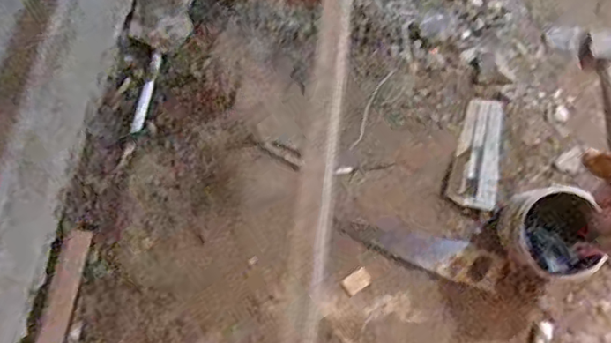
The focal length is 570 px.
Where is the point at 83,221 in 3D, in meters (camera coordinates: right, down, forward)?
(-0.535, 0.121, 1.380)

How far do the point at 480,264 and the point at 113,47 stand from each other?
1112 mm

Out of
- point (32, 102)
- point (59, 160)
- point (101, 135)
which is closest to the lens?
point (32, 102)

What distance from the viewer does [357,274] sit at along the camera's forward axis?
1256mm

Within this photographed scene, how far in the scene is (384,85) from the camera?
1.412m

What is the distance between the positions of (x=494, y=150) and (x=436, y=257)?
29.2 cm

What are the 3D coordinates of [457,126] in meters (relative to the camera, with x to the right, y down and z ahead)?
(0.371, -0.110, 1.382)

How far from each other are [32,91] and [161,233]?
1.370 feet

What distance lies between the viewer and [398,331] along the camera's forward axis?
3.957ft

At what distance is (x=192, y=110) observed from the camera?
149.0 cm

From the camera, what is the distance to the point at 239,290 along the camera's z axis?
1.236 meters

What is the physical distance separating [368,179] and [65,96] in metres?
0.787

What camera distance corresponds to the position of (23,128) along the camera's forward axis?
116.3 cm

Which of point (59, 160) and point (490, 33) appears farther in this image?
point (490, 33)

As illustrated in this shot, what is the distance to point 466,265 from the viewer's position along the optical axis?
1.252 m

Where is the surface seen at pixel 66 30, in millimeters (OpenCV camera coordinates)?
(-616, -364, 1476)

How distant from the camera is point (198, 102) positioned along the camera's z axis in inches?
58.79

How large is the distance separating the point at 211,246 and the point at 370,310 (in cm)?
38.9

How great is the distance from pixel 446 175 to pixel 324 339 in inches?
18.53

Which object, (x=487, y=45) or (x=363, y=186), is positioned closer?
(x=363, y=186)

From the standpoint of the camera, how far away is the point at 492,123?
1380 millimetres

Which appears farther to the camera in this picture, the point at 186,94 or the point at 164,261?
the point at 186,94

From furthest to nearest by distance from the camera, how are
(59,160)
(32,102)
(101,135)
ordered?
(101,135) > (59,160) > (32,102)
